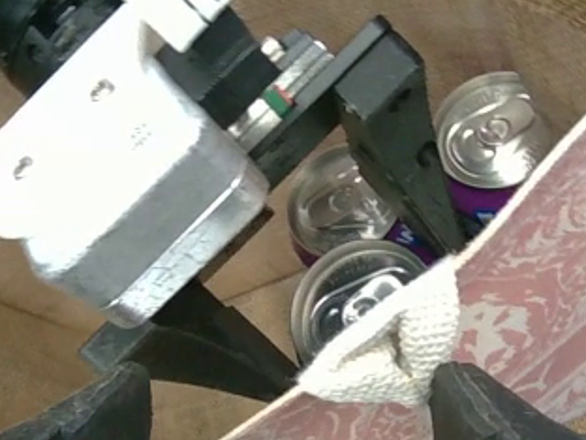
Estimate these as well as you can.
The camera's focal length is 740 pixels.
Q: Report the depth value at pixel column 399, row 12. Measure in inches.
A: around 11.6 inches
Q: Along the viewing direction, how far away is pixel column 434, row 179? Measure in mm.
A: around 230 millimetres
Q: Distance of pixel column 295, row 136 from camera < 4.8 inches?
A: no
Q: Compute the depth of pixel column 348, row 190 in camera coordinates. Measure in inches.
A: around 12.3 inches
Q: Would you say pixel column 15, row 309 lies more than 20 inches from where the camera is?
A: no
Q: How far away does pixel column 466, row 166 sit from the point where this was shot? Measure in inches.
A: around 11.9 inches
